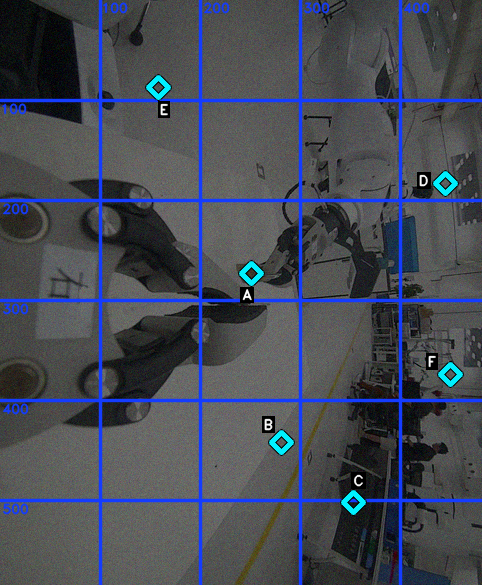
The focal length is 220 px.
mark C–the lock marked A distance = 3.27 m
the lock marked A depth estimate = 0.32 m
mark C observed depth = 2.35 m
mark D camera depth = 5.00 m
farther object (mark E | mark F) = mark F
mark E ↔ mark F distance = 8.23 m
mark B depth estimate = 1.92 m
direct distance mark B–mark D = 6.85 m
